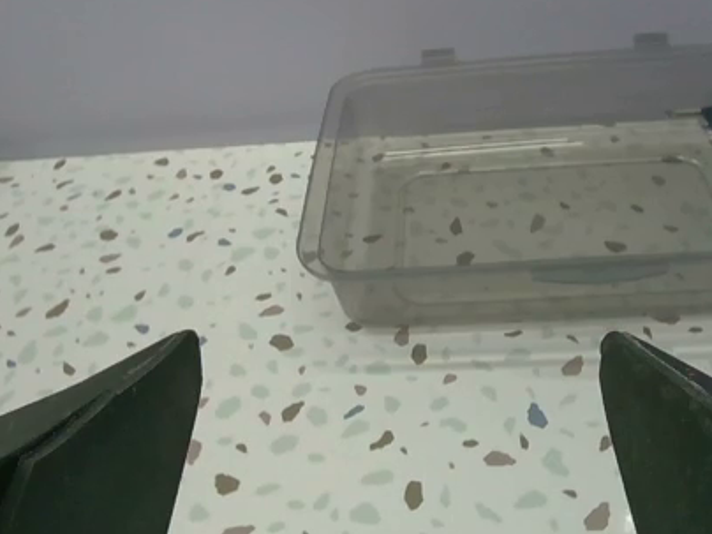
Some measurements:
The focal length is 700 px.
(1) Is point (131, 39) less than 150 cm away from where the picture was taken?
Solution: yes
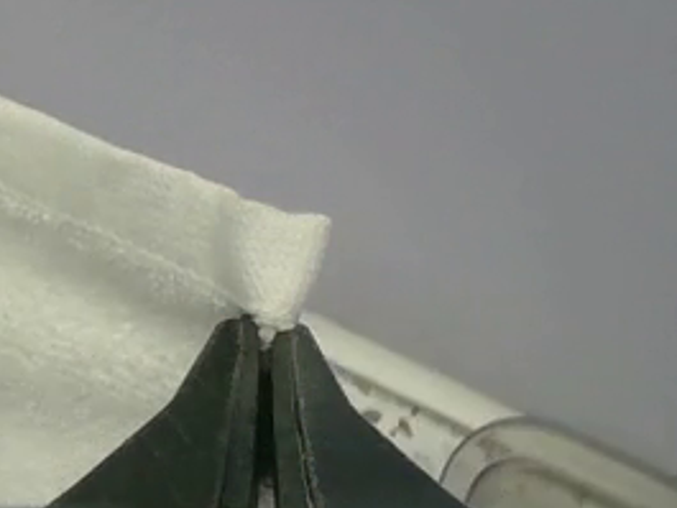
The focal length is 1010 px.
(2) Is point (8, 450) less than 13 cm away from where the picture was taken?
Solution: no
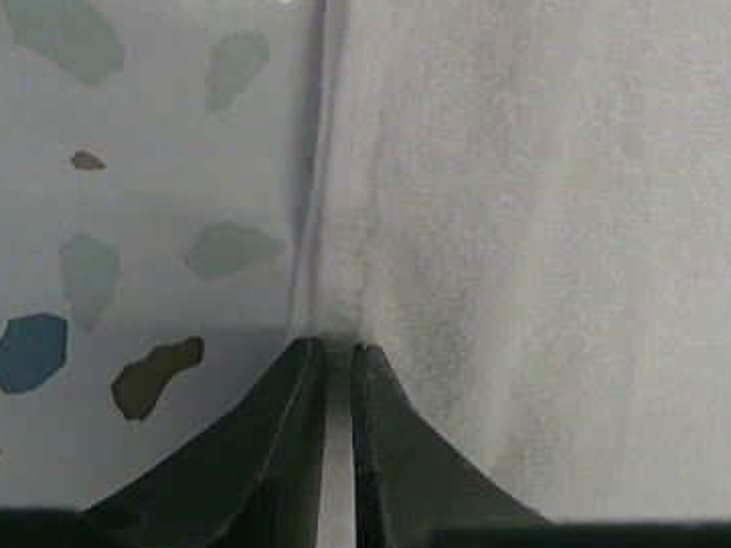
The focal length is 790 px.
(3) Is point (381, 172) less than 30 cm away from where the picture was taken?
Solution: yes
